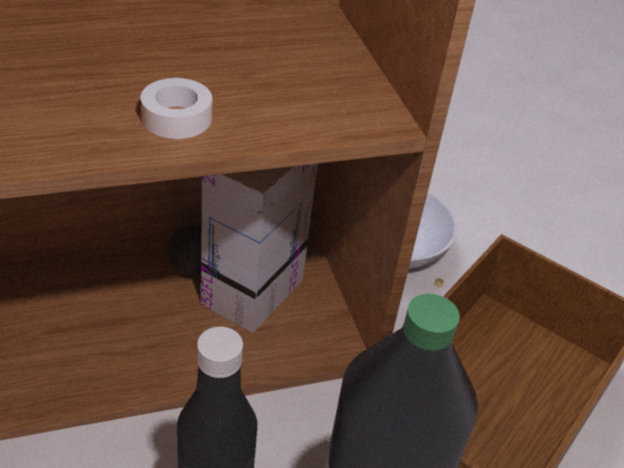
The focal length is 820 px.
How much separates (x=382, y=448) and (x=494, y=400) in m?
0.349

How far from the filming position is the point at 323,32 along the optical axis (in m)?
0.747

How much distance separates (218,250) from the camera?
0.794m

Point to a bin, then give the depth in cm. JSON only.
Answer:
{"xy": [535, 353], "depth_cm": 87.2}

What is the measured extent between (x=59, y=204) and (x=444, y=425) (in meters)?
0.511

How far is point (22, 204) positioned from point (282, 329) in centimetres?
29.6

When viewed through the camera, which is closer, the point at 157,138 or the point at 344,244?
the point at 157,138

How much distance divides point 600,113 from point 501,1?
1.168 ft

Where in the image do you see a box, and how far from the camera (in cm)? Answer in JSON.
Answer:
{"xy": [254, 240], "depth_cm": 75.6}

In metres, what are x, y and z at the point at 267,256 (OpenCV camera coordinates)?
(-0.042, 0.022, 0.786)

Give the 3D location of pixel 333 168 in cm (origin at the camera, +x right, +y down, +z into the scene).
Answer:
(2.3, -6.9, 86.5)

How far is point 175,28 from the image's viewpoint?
2.386 feet

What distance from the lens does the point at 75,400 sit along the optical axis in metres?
0.759

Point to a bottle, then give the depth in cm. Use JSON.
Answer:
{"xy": [217, 409], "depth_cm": 56.9}

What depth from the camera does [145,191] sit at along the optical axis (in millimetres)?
869

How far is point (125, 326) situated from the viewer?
83.1cm

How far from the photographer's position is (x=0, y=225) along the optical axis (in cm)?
84.2

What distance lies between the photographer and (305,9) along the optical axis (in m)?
0.775
